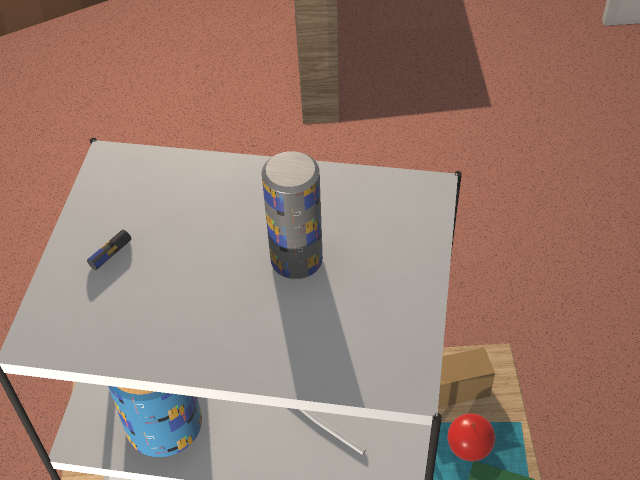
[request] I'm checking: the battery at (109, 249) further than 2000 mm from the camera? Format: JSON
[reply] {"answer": false}
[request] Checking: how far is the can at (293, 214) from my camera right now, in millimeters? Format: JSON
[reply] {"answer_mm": 873}
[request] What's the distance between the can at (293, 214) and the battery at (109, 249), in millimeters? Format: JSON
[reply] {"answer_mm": 214}
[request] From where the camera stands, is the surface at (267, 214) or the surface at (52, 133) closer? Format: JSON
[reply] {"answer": "surface at (267, 214)"}
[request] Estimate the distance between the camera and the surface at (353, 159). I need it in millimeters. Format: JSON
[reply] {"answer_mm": 3050}
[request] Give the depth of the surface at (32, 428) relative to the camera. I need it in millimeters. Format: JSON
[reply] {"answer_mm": 991}
